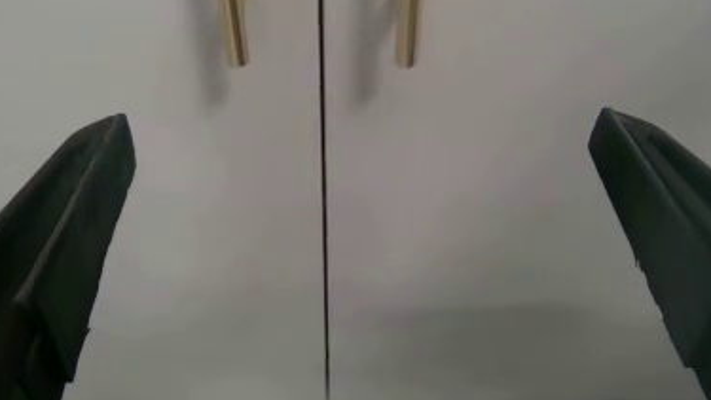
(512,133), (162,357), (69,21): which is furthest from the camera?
(162,357)

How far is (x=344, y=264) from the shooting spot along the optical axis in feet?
1.419

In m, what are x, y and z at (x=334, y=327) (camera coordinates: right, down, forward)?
(-0.017, 0.100, 0.498)

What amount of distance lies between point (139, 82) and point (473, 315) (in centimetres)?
31.8

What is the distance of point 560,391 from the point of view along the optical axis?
615 millimetres

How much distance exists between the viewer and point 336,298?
0.466 metres

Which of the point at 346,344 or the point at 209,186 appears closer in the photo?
the point at 209,186

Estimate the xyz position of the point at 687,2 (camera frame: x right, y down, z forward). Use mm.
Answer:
(155, -92, 287)

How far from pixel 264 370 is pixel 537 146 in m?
0.322

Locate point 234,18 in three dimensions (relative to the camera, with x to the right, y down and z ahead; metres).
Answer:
(-0.051, -0.076, 0.250)

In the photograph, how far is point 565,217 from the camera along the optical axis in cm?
40.5

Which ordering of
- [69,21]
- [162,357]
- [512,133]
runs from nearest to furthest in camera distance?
[69,21] < [512,133] < [162,357]

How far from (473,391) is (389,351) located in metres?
0.123

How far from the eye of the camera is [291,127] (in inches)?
13.05

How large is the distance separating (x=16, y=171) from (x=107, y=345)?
0.207 m

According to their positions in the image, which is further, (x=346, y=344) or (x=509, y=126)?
(x=346, y=344)

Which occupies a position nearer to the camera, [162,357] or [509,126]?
[509,126]

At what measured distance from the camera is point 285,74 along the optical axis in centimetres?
30.3

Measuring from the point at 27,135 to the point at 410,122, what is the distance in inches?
8.21

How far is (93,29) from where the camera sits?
10.85 inches

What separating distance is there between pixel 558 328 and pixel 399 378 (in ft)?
0.493

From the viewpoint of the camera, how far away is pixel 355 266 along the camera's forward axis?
0.435m

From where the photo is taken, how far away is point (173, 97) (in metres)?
0.310
